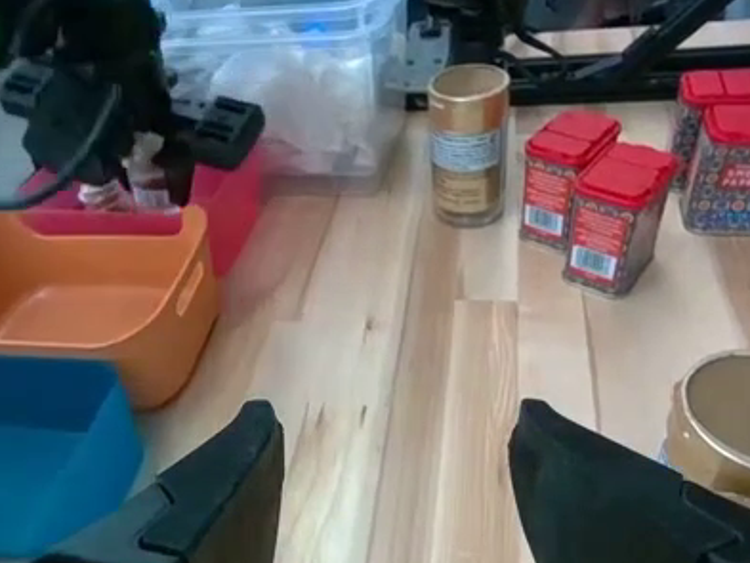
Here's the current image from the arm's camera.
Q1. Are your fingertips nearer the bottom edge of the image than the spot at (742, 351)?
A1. Yes

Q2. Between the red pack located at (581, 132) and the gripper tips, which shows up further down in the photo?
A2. The gripper tips

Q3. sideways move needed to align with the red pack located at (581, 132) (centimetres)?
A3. Right 16.3 centimetres

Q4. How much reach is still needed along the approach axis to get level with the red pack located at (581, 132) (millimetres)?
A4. About 365 millimetres

